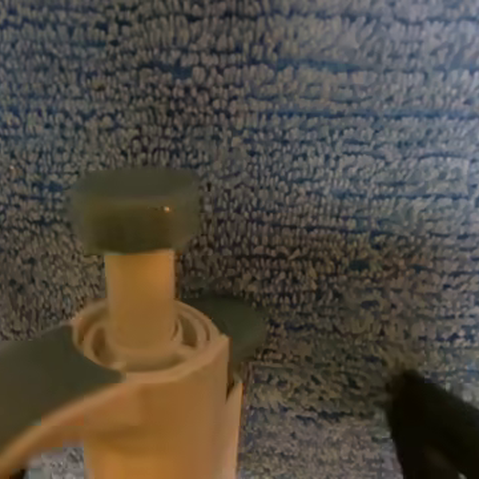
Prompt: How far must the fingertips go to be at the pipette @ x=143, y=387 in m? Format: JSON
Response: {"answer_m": 0.036}

